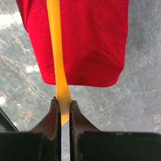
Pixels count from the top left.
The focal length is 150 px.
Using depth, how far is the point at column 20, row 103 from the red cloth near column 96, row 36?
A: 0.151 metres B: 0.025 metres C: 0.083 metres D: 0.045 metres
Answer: A
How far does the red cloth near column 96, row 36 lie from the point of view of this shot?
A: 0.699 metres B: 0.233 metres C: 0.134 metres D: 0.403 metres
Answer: C
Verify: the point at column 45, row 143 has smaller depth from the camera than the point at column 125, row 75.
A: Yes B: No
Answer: A
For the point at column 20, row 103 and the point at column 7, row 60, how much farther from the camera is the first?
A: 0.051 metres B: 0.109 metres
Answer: A
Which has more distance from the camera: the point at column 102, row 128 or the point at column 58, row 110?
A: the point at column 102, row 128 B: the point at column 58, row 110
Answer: A
